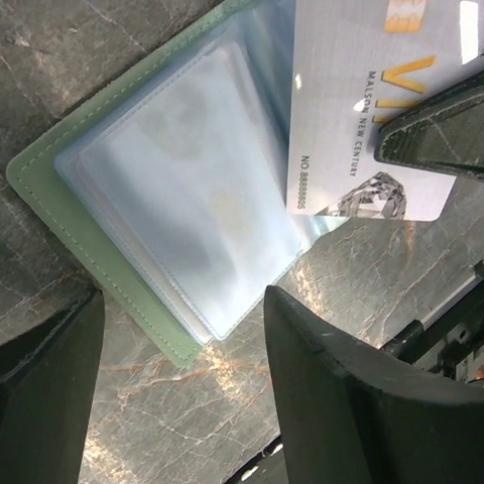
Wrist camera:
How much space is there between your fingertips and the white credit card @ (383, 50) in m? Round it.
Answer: About 0.09 metres
